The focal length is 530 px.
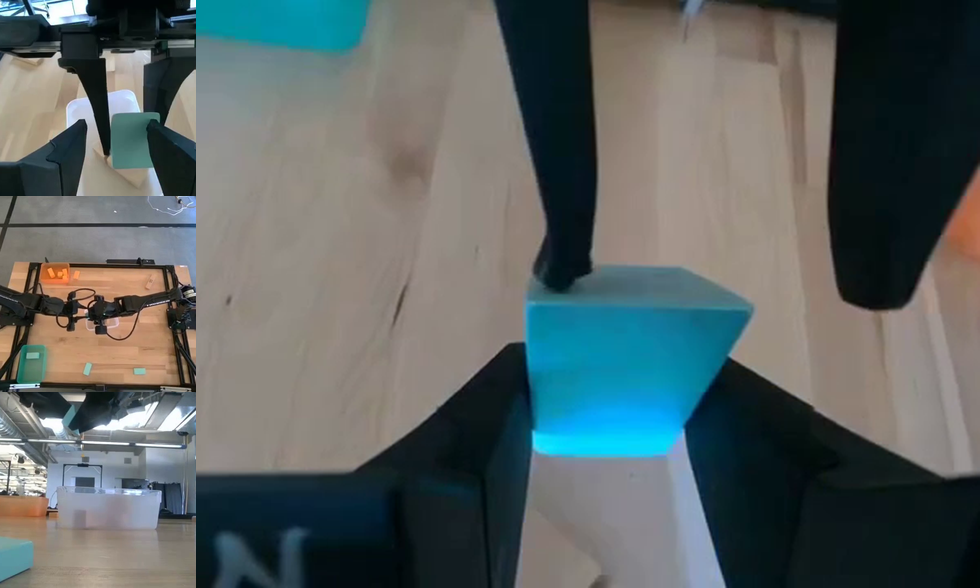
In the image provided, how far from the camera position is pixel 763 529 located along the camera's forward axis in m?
0.077

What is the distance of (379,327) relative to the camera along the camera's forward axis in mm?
276

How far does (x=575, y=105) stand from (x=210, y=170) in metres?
0.319

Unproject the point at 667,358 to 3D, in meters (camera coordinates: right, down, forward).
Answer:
(0.012, 0.010, 0.082)

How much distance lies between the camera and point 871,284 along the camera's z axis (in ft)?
0.264

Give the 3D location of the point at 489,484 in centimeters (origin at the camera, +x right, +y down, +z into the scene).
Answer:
(-1.2, 2.3, 6.3)

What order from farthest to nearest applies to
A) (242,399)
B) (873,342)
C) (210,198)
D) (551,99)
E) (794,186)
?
(794,186), (873,342), (210,198), (242,399), (551,99)

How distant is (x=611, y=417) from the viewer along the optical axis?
0.092 m

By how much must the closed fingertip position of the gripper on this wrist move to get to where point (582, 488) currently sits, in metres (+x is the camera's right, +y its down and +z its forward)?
(-0.006, 0.078, 0.152)

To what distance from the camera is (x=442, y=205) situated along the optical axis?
314 millimetres

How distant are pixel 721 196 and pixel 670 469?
184 mm

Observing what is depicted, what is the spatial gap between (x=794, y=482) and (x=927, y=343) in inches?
13.17

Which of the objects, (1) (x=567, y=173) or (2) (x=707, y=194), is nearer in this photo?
(1) (x=567, y=173)

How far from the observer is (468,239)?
30.9 cm

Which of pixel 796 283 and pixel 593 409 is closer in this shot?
pixel 593 409

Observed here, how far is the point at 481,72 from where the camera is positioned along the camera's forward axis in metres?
0.363

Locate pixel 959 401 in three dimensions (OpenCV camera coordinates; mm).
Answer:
(225, 65, 334)

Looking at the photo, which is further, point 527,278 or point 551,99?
point 527,278

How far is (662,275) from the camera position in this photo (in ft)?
0.298

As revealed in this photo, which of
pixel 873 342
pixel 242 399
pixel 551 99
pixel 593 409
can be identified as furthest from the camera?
pixel 873 342

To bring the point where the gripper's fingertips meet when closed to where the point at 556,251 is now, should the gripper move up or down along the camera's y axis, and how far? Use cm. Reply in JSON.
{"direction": "up", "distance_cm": 2.5}

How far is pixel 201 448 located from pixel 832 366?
0.343m

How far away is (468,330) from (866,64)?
0.783ft

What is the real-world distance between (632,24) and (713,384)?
0.391m

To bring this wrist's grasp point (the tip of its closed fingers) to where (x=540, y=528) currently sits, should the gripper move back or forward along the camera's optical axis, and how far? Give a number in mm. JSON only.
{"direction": "forward", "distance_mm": 131}

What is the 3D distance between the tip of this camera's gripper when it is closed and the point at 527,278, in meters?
0.201

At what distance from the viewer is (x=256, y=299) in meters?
0.269
